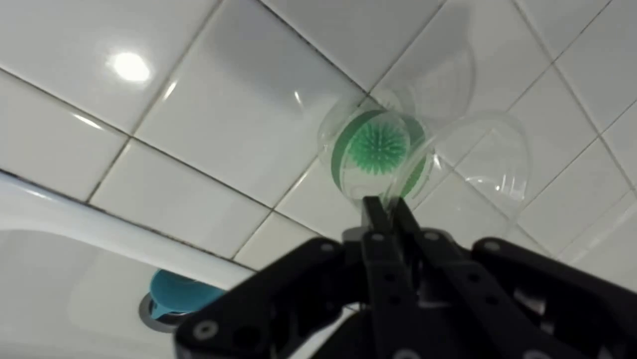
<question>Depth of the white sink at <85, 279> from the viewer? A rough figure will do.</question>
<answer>Around 497 millimetres.</answer>
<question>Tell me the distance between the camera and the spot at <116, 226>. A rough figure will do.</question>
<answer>Maybe 250 millimetres.</answer>
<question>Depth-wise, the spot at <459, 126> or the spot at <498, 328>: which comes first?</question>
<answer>Going with the spot at <498, 328>.</answer>
